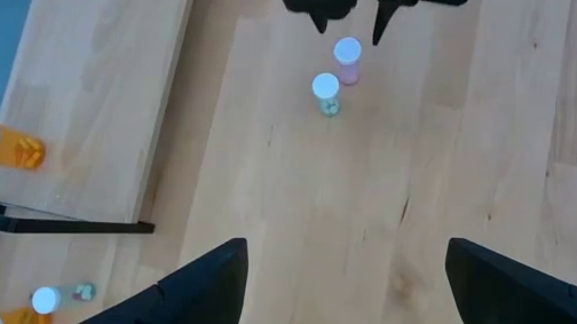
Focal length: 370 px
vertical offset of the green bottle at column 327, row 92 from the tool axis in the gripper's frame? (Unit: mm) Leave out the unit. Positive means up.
26
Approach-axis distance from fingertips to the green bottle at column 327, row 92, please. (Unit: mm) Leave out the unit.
285
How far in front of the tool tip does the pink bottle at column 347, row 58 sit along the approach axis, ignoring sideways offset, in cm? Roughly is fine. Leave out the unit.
30
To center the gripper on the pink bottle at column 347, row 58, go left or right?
right
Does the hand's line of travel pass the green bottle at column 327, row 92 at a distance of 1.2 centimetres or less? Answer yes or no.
no
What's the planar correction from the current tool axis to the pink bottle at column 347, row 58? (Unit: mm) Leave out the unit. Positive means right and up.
25, 58
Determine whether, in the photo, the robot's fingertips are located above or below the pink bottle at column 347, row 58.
below
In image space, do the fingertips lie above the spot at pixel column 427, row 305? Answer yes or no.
yes
